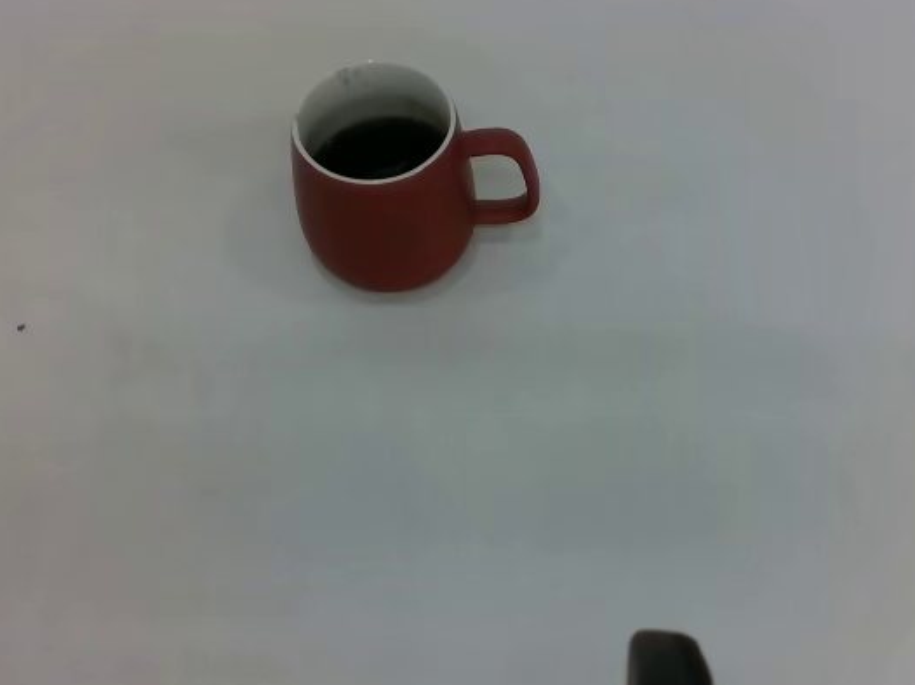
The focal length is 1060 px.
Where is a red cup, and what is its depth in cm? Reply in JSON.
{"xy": [387, 235], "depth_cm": 52.7}
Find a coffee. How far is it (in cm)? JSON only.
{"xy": [380, 148], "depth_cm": 58.0}
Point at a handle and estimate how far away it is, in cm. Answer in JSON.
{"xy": [480, 143], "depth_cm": 54.1}
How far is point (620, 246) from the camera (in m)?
0.588
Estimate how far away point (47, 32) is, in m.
0.661
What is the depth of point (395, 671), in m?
0.469
